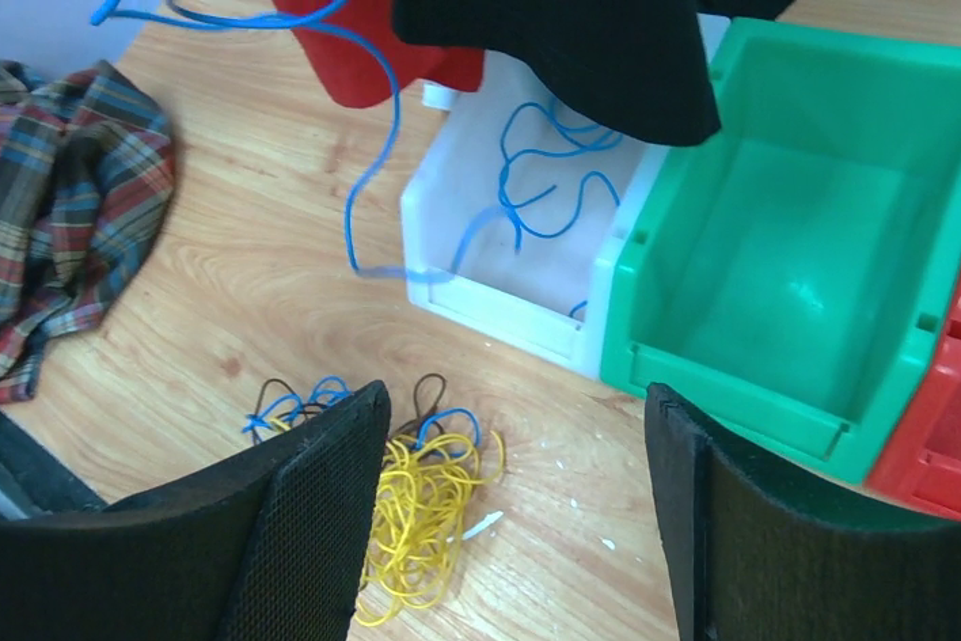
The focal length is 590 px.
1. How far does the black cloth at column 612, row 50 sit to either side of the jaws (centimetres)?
2.8 cm right
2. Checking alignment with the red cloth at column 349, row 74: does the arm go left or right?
left
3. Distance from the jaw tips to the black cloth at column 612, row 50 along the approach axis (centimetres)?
10.1 cm
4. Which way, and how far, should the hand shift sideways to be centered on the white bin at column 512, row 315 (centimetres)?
0.9 cm left
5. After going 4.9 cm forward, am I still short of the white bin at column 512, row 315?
yes
